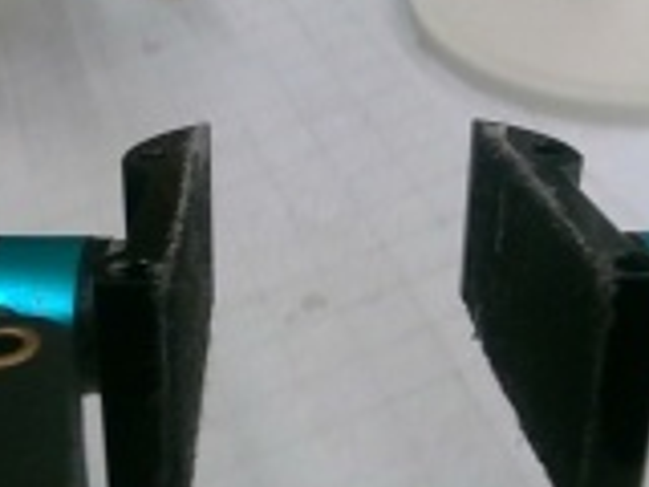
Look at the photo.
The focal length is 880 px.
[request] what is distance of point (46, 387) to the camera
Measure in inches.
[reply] 2.5 in
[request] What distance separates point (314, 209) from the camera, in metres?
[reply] 0.339 m
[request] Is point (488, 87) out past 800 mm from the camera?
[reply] No
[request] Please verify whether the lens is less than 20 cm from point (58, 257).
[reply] Yes
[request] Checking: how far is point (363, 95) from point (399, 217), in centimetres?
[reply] 7.4 cm
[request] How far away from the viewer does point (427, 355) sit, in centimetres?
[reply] 28.9 cm
